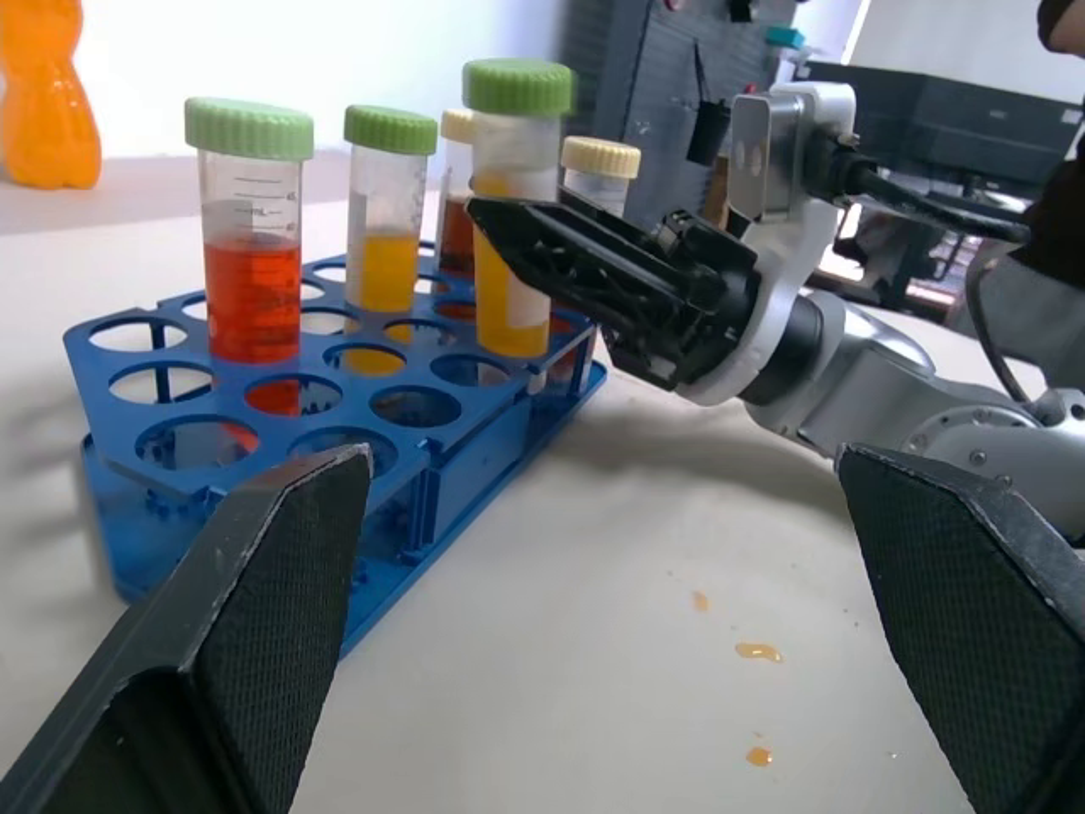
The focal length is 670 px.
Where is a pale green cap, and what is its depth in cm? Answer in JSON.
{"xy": [221, 126], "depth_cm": 18.4}
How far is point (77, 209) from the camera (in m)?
0.465
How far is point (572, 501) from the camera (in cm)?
25.9
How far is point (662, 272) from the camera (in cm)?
23.2
